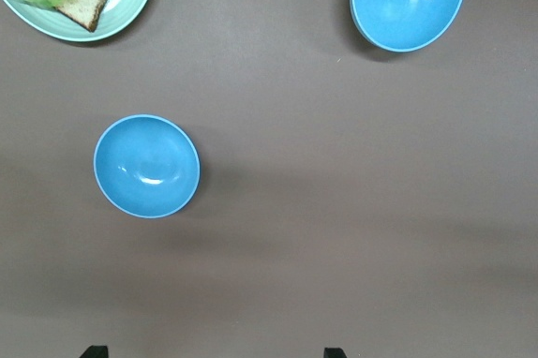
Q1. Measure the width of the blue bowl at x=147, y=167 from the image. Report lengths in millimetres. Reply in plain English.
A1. Around 133 mm across.

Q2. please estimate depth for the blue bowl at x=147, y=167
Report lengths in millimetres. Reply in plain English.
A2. About 498 mm from the camera.

